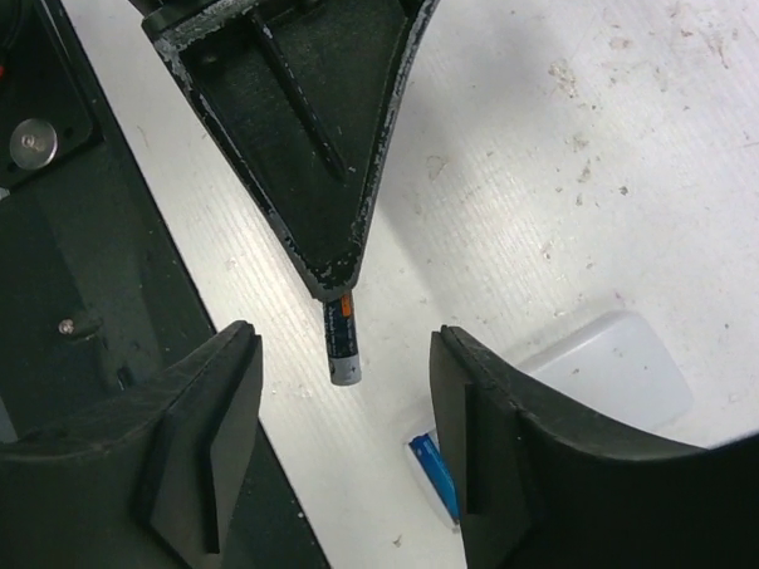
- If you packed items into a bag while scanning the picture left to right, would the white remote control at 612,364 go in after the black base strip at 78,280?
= yes
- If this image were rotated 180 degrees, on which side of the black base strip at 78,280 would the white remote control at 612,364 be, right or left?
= left
